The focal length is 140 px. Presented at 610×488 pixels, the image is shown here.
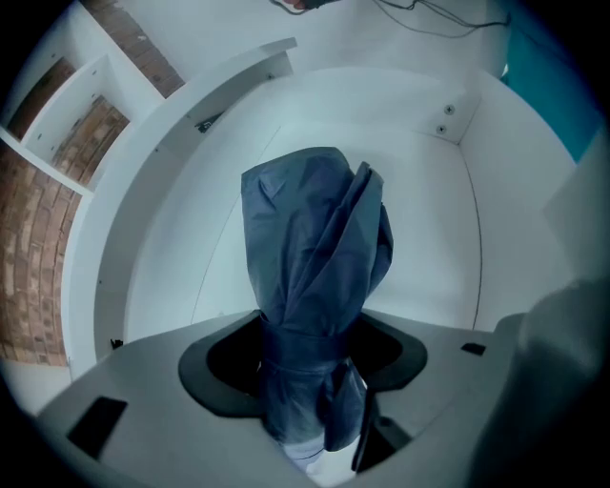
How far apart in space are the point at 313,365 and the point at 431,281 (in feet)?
0.399

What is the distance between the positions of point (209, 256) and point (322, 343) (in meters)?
0.147

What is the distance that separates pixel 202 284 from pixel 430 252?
0.240m

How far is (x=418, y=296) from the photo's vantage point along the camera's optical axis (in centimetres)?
10.3

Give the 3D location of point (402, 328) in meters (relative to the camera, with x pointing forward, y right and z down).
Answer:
(0.064, 0.055, 0.048)

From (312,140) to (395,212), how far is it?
0.473ft

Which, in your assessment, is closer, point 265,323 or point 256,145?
point 265,323

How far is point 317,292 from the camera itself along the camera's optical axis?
80 mm

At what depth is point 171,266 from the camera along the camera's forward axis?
0.385 feet

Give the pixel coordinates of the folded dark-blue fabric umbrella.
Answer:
(315, 249)

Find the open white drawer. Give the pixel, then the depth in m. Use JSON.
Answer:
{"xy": [429, 239], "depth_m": 0.113}

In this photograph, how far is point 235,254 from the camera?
142mm

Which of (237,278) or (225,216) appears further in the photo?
(225,216)

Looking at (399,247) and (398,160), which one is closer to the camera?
(399,247)

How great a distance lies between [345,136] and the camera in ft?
0.548

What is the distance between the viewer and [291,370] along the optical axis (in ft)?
0.245

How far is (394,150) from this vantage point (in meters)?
0.147

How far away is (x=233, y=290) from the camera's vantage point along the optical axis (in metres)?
0.132

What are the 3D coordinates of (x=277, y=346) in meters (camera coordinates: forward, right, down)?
(0.080, -0.017, 0.068)
